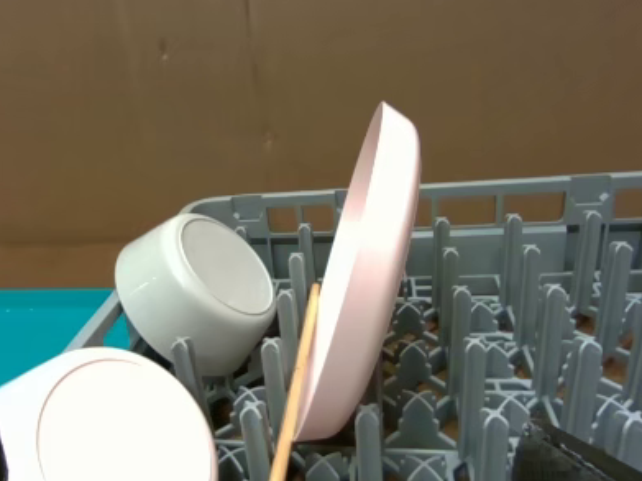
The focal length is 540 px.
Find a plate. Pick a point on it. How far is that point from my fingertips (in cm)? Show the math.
Where the fingertips would meet: pixel (255, 447), depth: about 9.5 cm
Plate: pixel (368, 271), depth: about 20.2 cm
Ahead = object depth - fingertip depth = 20.2 - 9.5 = 10.7 cm
Right of the fingertips: about 4.3 cm
Down from the fingertips: about -2.7 cm
Total distance = sqrt(ahead^2 + right^2 + down^2) = sqrt(10.7^2 + 4.3^2 + (-2.7)^2) = 11.8 cm
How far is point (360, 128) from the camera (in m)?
0.570
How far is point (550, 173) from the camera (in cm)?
54.3
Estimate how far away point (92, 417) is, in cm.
21.8
